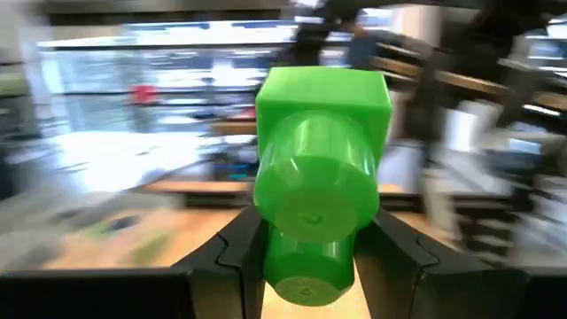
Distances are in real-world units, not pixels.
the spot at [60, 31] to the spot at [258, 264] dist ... 17.9 ft.
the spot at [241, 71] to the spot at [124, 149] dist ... 6.5 ft.
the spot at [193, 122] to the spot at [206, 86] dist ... 1.8 ft.
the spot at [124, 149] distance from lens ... 13.2 ft.
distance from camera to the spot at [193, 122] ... 13.5 ft.
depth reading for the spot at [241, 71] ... 13.2 ft.
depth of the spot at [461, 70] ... 0.8 ft.
